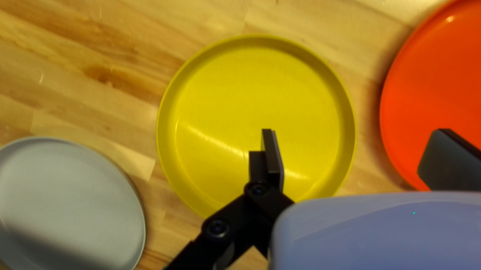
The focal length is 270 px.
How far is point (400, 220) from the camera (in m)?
0.072
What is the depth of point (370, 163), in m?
0.355
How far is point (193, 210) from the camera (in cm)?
36.4
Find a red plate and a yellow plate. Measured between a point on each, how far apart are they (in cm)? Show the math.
Red plate: pixel (436, 90), depth: about 32.1 cm
Yellow plate: pixel (251, 100), depth: about 34.1 cm
Offset across the image: about 22.0 cm
Depth offset = 34.1 - 32.1 = 2.0 cm
Distance = sqrt(offset across the image^2 + depth offset^2) = sqrt(22.0^2 + 2.0^2) = 22.1 cm
